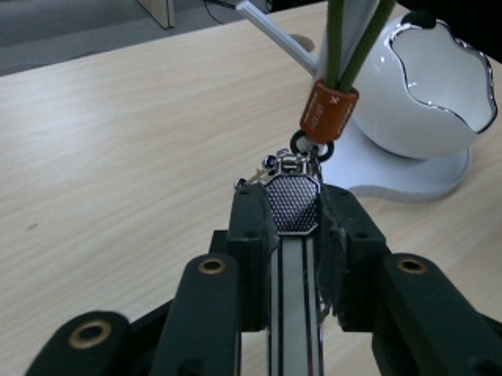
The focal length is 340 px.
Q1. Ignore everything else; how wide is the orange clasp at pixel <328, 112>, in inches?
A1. About 0.9 inches.

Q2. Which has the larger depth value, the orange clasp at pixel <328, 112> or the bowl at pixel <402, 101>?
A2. Looks like the bowl.

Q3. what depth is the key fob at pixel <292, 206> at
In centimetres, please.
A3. About 10.8 centimetres.

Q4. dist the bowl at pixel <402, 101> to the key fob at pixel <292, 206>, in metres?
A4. About 0.200 metres apart.

